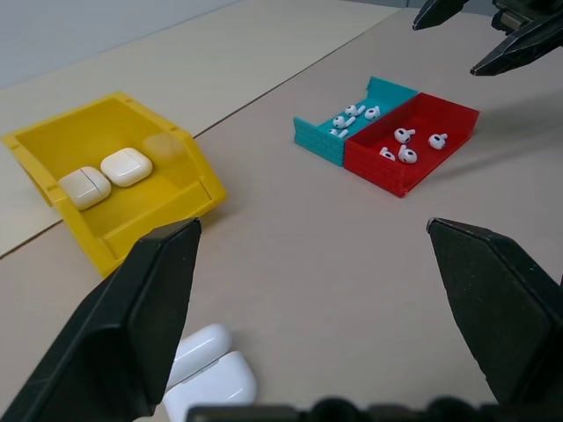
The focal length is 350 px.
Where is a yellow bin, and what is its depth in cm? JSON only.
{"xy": [194, 188], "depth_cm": 27.5}
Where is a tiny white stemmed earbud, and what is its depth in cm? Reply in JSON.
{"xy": [436, 141], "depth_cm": 37.0}
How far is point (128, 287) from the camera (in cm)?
6.4
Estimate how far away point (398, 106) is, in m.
0.390
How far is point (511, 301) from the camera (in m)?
0.068
